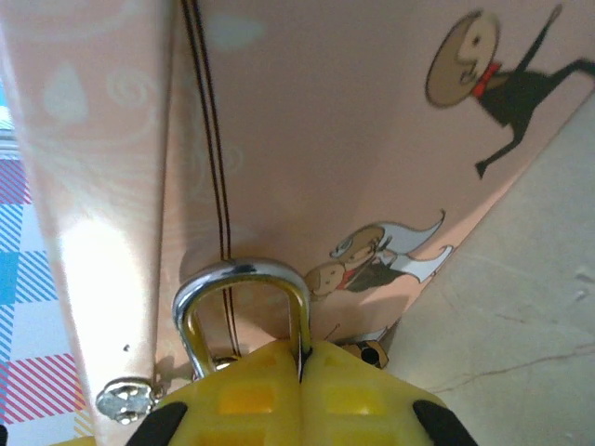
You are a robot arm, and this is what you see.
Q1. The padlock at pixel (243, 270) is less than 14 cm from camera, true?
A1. Yes

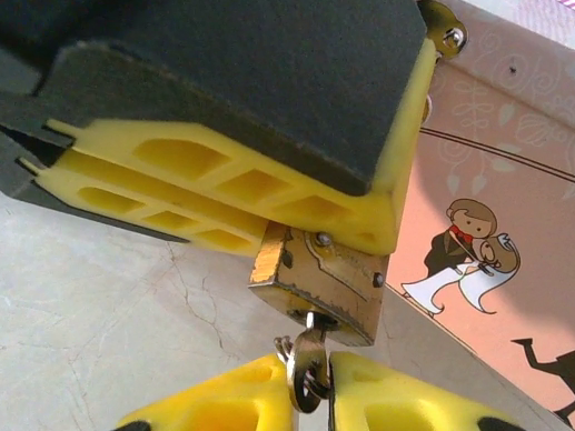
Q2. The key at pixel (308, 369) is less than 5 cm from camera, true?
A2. No

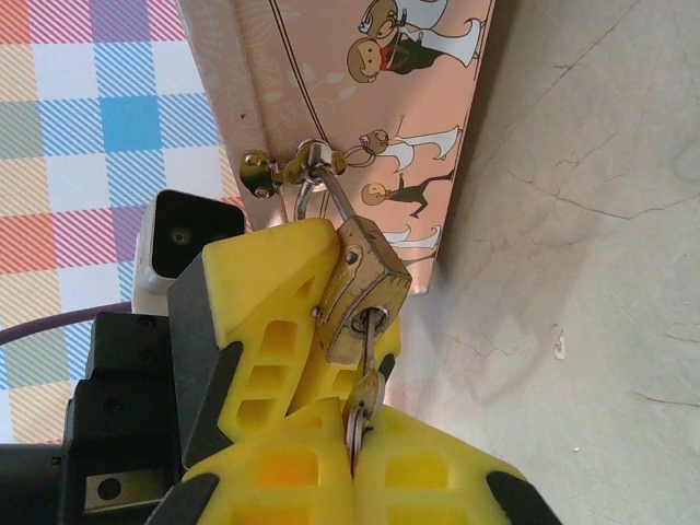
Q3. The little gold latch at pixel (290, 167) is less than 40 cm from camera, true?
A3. Yes

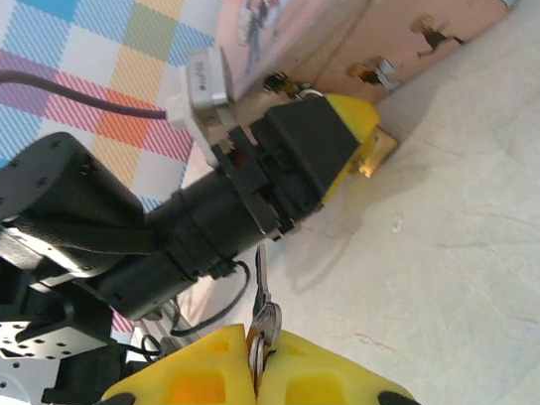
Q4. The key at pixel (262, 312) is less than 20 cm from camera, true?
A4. Yes

